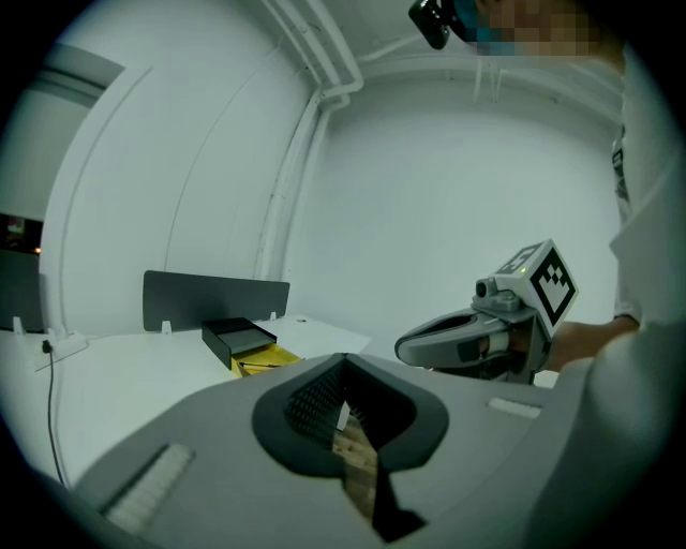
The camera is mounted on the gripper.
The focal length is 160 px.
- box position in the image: (238, 337)
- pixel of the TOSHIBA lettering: No TOSHIBA lettering in this image
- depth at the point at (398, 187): 108cm
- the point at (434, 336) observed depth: 13cm
